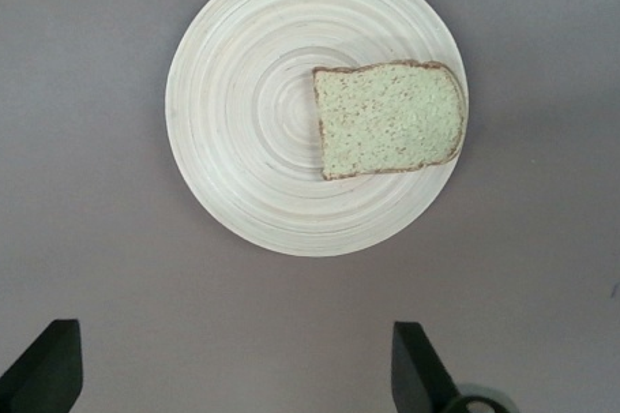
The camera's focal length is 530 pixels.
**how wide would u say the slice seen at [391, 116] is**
144 mm

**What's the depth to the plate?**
533 mm

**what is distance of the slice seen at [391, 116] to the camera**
525 mm

